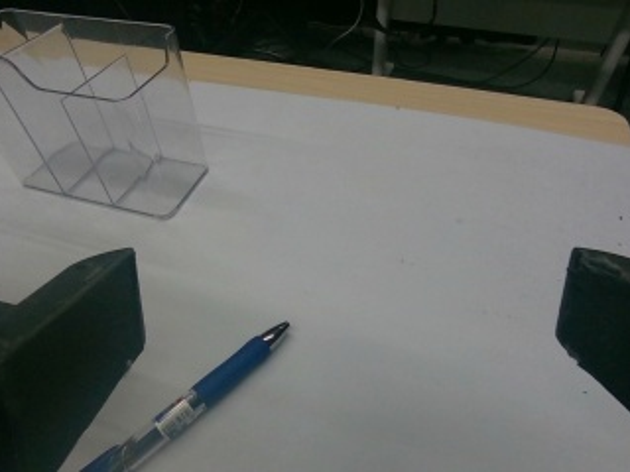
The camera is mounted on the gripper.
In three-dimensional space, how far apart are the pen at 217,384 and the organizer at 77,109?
6.4in.

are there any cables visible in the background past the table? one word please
yes

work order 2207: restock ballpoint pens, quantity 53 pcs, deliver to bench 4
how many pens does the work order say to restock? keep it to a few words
53 pcs

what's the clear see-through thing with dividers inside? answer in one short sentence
it's a clear plastic desk organizer.

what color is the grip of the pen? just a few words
dark blue

